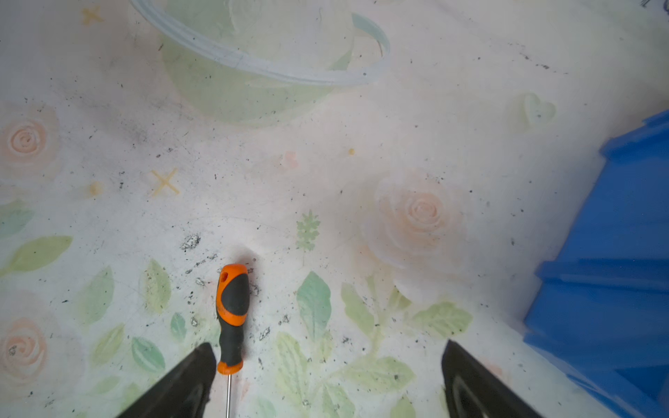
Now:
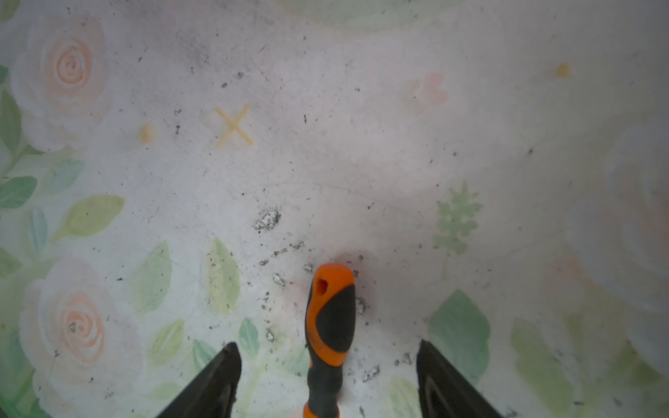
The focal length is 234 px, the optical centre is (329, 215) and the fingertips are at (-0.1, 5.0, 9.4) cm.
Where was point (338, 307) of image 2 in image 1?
[234, 287]
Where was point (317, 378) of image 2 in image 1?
[224, 336]
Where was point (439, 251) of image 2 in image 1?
[300, 250]
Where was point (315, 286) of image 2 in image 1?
[220, 278]
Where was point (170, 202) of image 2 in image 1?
[114, 237]
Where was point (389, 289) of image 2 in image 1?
[273, 277]
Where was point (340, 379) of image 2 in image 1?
[241, 338]
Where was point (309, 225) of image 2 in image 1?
[220, 243]
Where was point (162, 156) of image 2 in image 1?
[107, 204]
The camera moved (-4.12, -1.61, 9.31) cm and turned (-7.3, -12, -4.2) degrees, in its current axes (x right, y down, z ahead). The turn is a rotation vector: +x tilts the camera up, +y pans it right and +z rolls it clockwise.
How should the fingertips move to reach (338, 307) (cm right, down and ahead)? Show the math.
Match in image 1: (234, 287)
Lens distortion: small
Corrected for the turn = (234, 287) rotated by (7.3, 12, 4.2) degrees = (286, 247)
Parallax in y = 247 - 307 = -60 px
Pixels from centre = 247 - 215 = 32 px
Depth = (focal length · move down - pixels from centre · move ahead) / parallax = (234 · (-1.61) - 32 · 9.31) / (-60) = (-376.74 - 297.92) / (-60) = -674.66 / (-60) = 11.2 cm
Right of the camera ≈ 0.4 cm
Down from the camera ≈ 4.1 cm
Offset = (right, down, depth) - fingertips = (0.4, 4.1, 11.2) - (-0.1, 5.0, 9.4) = (0.5, -0.9, 1.8) cm
Between the fingers? no
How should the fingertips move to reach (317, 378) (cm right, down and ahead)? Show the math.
Match in image 1: (224, 336)
Lens distortion: small
Corrected for the turn = (224, 336) rotated by (7.3, 12, 4.2) degrees = (276, 288)
Parallax in y = 288 - 378 = -90 px
Pixels from centre = 288 - 215 = 73 px
Depth = (focal length · move down - pixels from centre · move ahead) / parallax = (234 · (-1.61) - 73 · 9.31) / (-90) = (-376.74 - 679.63) / (-90) = -1056.37 / (-90) = 11.7 cm
Right of the camera ≈ -0.6 cm
Down from the camera ≈ 7.6 cm
Offset = (right, down, depth) - fingertips = (-0.6, 7.6, 11.7) - (-0.1, 5.0, 9.4) = (-0.5, 2.6, 2.3) cm
Between the fingers? no
